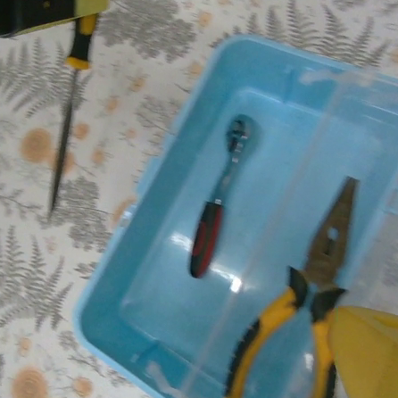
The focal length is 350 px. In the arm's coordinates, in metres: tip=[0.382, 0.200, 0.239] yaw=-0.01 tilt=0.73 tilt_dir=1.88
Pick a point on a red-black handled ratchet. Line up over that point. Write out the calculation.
Red-black handled ratchet: pixel (218, 207)
Going straight down, the gripper lands at: (227, 293)
Gap right in the image: about -0.002 m
Gap up in the image: about 0.072 m
Image right, in the arm's axes = (cos(yaw), sin(yaw)) = (cos(-0.01), sin(-0.01)) = (1.000, -0.010)
Image up, in the arm's axes = (-sin(yaw), cos(yaw)) = (0.010, 1.000)
Move = gap right * image right + gap up * image up = -0.002 * (1.000, -0.010) + 0.072 * (0.010, 1.000) = (-0.001, 0.072) m
New position = tip + move = (0.382, 0.200) + (-0.001, 0.072) = (0.381, 0.272) m
Distance to move = sqrt((-0.001)^2 + 0.072^2) = 0.072 m
Lined up before moving (within 0.02 m)? 0.072 >= 0.02, so no
